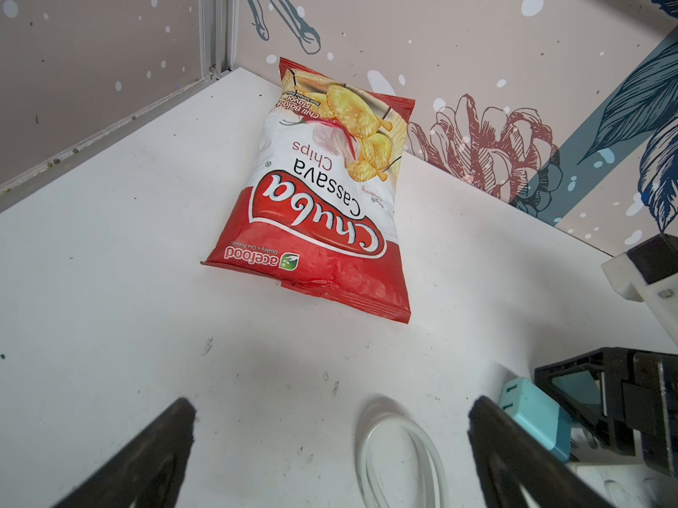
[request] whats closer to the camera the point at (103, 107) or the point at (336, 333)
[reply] The point at (336, 333).
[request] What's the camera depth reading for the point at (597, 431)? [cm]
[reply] 21.9 cm.
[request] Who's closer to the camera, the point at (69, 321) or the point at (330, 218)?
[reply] The point at (69, 321).
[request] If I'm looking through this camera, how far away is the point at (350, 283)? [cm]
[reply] 25.2 cm.
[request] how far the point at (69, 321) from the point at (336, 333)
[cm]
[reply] 18.8 cm.
